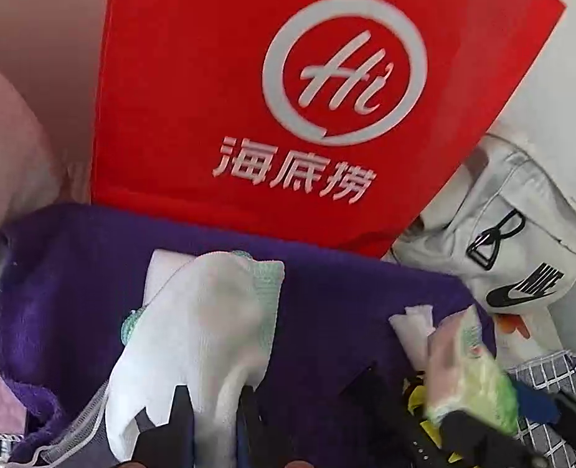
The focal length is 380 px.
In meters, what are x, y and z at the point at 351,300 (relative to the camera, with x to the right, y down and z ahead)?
(0.049, 0.049, 0.285)

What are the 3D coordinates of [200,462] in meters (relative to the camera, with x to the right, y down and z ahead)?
(-0.024, 0.067, 0.096)

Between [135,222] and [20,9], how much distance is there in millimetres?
176

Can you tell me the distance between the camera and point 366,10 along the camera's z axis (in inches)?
5.92

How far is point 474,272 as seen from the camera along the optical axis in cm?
32.6

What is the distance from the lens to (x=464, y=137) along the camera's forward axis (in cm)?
22.2

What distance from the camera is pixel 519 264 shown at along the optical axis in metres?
0.33

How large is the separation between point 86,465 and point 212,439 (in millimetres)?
68

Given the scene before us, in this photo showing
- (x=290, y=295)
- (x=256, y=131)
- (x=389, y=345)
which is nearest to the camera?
(x=256, y=131)

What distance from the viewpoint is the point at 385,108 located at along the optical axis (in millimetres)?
195

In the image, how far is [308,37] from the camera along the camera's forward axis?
0.515 feet

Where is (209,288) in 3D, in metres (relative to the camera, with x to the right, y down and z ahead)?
(-0.025, 0.017, 0.118)

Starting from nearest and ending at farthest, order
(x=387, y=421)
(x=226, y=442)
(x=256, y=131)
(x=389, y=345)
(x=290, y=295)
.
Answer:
(x=226, y=442), (x=256, y=131), (x=387, y=421), (x=290, y=295), (x=389, y=345)

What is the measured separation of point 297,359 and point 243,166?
0.408 feet

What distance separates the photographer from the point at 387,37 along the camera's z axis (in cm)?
16.2

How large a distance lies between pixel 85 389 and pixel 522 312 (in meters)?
0.47

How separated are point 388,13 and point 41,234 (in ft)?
0.67

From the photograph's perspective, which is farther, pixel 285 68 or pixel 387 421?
pixel 387 421

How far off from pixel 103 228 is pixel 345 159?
143mm

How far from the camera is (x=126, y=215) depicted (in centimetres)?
21.1

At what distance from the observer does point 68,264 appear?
0.18 metres

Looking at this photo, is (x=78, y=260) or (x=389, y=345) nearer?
(x=78, y=260)

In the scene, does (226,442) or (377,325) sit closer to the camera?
(226,442)
